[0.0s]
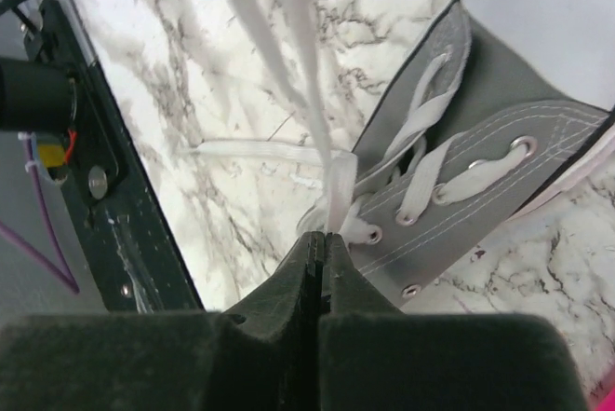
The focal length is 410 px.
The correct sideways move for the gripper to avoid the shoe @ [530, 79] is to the left.
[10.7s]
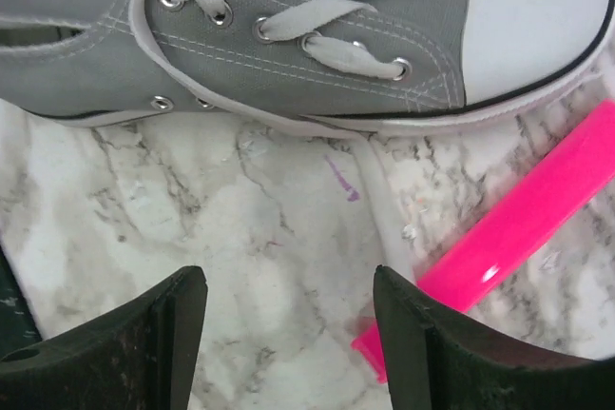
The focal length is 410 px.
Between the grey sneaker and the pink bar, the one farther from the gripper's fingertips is the pink bar.
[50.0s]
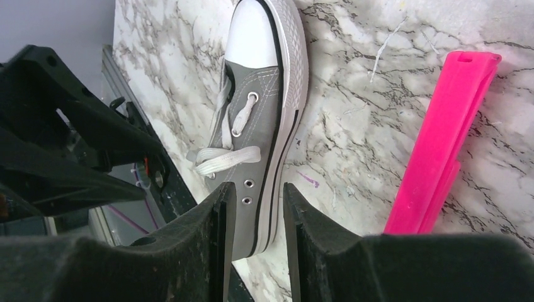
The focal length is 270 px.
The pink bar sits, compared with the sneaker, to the right in the photo.
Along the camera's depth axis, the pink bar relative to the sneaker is closer.
